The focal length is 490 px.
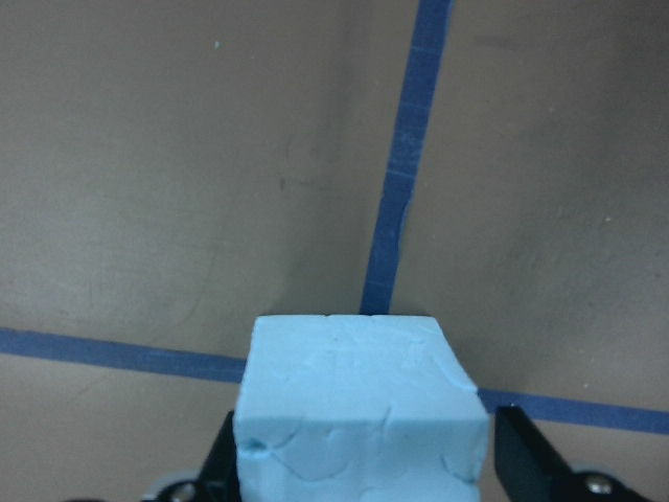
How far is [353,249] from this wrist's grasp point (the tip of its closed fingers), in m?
0.059

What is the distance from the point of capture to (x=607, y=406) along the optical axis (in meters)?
0.184

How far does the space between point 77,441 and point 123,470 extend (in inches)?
0.78

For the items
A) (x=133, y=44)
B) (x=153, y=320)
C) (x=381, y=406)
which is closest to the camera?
(x=381, y=406)

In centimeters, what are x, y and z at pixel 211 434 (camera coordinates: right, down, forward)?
(-4.6, 6.8, 17.9)

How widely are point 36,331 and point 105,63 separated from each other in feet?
0.302

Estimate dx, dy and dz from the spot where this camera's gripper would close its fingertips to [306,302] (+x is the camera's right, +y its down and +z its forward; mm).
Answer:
(-22, -40, 6)

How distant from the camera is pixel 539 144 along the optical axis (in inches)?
6.10

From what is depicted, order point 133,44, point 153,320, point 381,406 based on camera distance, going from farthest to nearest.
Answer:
point 153,320
point 133,44
point 381,406

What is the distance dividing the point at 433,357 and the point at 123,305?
103 millimetres

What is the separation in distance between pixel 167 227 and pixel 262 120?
4.6cm

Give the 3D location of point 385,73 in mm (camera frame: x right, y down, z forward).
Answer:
(15, -54, 147)

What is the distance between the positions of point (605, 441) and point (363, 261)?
0.121 meters

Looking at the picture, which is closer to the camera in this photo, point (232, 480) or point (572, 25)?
point (232, 480)

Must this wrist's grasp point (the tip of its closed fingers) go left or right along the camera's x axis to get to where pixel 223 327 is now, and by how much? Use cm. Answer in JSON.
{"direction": "left", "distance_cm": 5.1}

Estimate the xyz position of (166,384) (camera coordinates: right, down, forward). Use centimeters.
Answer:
(-6.0, 4.7, 17.3)

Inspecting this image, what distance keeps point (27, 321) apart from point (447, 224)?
14.5cm

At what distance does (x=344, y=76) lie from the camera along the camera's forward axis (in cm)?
14.7

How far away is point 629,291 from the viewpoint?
171 millimetres

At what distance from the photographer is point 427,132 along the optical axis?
152mm

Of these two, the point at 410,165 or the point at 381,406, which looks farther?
the point at 410,165

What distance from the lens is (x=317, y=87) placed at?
14.7cm

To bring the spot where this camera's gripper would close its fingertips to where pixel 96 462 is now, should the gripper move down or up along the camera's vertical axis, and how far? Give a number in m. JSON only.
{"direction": "down", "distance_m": 0.021}

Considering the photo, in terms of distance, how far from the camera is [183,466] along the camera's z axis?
0.183m

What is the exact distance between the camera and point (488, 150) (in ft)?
0.508

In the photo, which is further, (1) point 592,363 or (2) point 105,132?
(1) point 592,363

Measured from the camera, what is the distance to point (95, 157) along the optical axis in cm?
15.0
